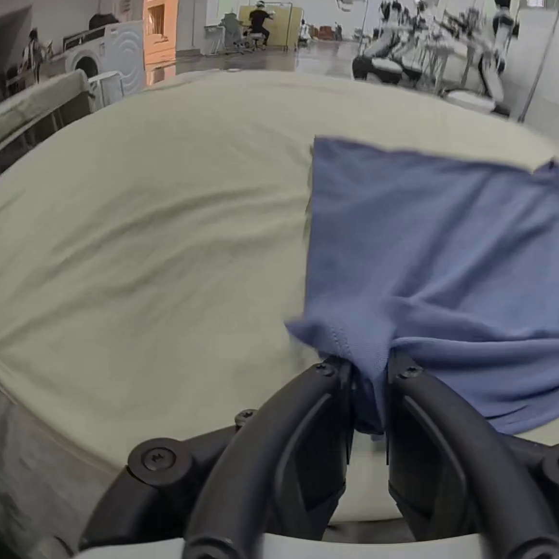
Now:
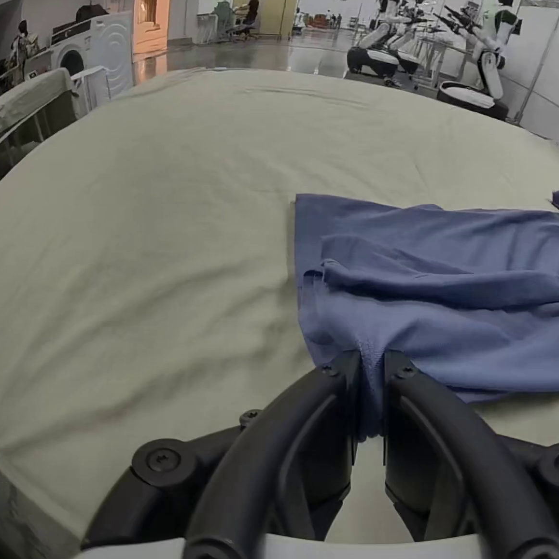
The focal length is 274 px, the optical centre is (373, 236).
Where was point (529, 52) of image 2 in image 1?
[530, 56]
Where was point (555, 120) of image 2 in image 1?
[555, 121]
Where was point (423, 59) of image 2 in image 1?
[426, 67]
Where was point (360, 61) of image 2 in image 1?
[365, 69]
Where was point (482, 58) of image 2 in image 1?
[482, 62]
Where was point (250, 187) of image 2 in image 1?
[264, 147]
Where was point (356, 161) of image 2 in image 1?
[356, 134]
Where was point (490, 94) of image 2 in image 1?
[491, 97]
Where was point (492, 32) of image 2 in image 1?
[491, 36]
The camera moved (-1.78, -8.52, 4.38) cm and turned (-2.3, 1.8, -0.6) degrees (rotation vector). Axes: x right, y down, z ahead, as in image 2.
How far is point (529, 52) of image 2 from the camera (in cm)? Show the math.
In image 1: (530, 56)
Lens distortion: too large to triangulate
Estimated depth ≈ 276.4 cm
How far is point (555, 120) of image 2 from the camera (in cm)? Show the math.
In image 1: (555, 121)
Lens distortion: too large to triangulate
Estimated depth ≈ 247.6 cm
